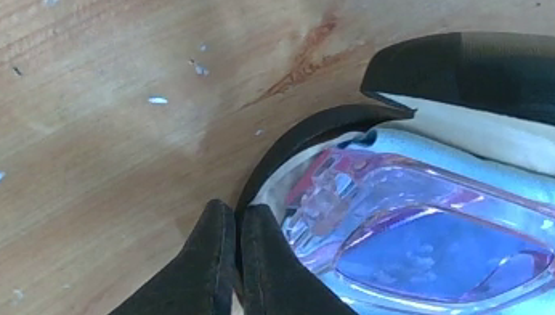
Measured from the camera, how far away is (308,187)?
0.506ft

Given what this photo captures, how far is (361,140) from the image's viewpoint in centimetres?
15.1

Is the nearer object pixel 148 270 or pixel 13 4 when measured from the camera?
pixel 13 4

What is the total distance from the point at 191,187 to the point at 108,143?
22 mm

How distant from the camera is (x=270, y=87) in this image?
0.503ft

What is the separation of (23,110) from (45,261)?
0.106 ft

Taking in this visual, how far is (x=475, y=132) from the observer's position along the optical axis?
147 millimetres

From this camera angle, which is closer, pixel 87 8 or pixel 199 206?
pixel 87 8

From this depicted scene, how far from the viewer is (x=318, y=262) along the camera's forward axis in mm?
160

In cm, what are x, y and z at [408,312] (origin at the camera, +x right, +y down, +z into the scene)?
(3.1, 3.7, 17.1)

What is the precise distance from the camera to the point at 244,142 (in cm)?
15.4

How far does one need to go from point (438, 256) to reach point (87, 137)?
0.09 meters

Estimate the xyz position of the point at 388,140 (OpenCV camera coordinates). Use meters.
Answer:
(0.024, -0.004, 0.152)

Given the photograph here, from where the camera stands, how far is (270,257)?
10.8 centimetres

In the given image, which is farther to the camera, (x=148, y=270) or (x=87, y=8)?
(x=148, y=270)

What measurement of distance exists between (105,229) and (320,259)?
0.160 ft

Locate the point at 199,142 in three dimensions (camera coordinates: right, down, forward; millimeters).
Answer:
(-17, -3, 149)

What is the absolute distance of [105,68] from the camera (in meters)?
0.13

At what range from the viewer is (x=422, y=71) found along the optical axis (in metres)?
0.12

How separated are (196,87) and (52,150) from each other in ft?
0.10

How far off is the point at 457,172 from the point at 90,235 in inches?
3.21
